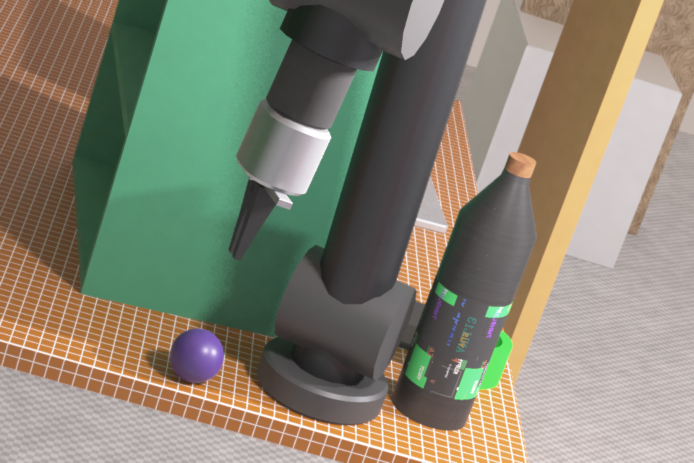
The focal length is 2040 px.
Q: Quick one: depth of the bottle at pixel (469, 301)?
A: The camera is 2.17 m from the bottle at pixel (469, 301).
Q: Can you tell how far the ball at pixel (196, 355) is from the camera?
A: I'd say 2.11 m.
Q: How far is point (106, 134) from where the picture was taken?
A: Point (106, 134) sits about 2.59 m away.
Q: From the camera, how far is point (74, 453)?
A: About 3.66 m.
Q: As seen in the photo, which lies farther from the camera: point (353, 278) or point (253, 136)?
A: Point (353, 278), by depth.
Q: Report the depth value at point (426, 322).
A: Roughly 2.21 m.
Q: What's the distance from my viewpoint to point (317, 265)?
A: Somewhere near 2.15 m.
